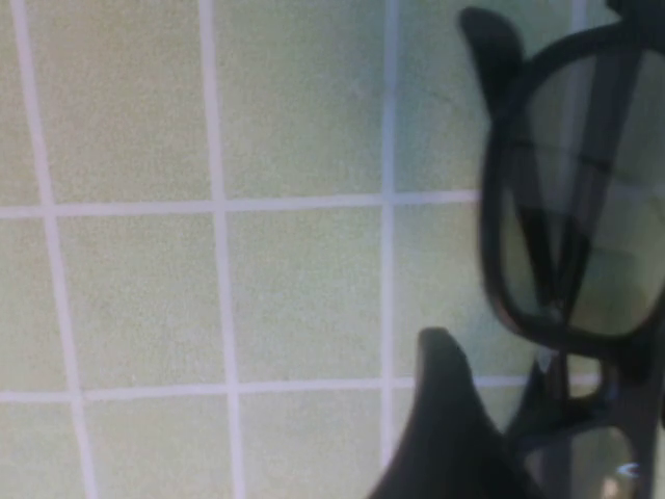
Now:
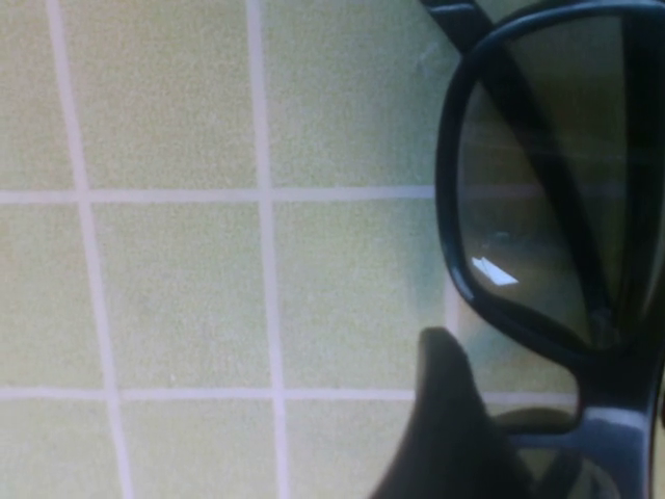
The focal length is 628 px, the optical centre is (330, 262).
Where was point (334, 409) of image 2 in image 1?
[285, 400]
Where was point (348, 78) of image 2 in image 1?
[291, 102]
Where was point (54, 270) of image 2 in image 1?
[20, 279]
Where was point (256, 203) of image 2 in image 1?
[210, 213]
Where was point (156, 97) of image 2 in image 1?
[118, 118]
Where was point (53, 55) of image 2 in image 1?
[21, 81]
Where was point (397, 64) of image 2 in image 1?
[333, 90]
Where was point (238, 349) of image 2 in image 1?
[196, 348]
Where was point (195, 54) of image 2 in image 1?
[154, 80]
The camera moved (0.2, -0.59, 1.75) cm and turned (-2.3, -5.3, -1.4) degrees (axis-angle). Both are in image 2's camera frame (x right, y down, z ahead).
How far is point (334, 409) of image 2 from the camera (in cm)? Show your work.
Same point in image 1: (285, 400)
Lens distortion: small
With the camera's turn undone = (285, 400) rotated by (2.3, 5.3, 1.4) degrees = (340, 373)
Parallax in y = 373 - 409 = -36 px
Pixels from centre = 373 - 262 = 111 px
Depth = (focal length * move down - pixels from centre * move ahead) / parallax = (628 * (-0.59) - 111 * 1.75) / (-36) = (-370.52 - 194.25) / (-36) = -564.77 / (-36) = 15.7 cm
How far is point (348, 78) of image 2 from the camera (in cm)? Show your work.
Same point in image 1: (291, 102)
Lens distortion: small
With the camera's turn undone = (291, 102) rotated by (2.3, 5.3, 1.4) degrees = (353, 75)
Parallax in x = 353 - 348 = 5 px, too small to triangulate
Estimated depth: about 13.6 cm
